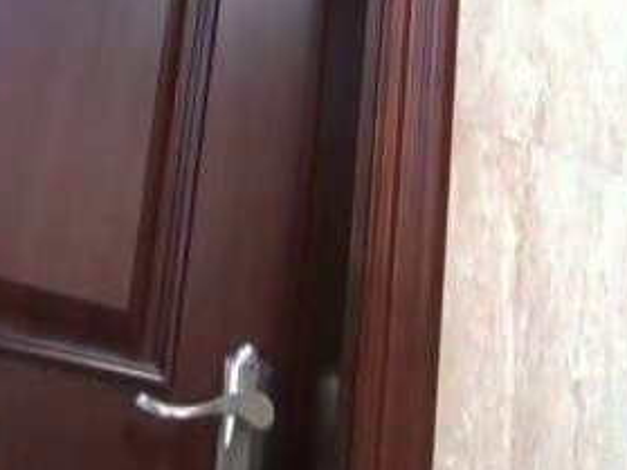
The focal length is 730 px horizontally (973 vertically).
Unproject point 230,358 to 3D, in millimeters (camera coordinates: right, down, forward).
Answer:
(-76, 84, 652)

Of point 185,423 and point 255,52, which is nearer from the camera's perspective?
point 185,423

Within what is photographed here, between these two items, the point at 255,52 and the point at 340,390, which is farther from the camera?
the point at 255,52

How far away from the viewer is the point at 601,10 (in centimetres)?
75.9

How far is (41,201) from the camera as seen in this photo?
2.004ft

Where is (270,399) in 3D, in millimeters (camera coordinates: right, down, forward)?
(-39, 111, 653)

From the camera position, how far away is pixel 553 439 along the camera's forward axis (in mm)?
646

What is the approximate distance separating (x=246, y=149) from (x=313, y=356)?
162mm

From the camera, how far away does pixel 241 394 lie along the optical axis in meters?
0.639

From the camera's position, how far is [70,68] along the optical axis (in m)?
0.646

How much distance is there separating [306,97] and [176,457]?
0.292 metres

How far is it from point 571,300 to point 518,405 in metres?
0.094

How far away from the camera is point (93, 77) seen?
2.143ft

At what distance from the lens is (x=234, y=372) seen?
2.124 feet

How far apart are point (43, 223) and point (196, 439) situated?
7.67 inches

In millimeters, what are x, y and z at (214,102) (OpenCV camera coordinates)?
(-95, -94, 694)

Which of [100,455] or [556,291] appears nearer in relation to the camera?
[100,455]

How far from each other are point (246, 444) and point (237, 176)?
0.188 meters

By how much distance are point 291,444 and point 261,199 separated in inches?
6.86

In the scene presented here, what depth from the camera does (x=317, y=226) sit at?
69.2cm

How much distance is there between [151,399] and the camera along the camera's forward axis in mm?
578
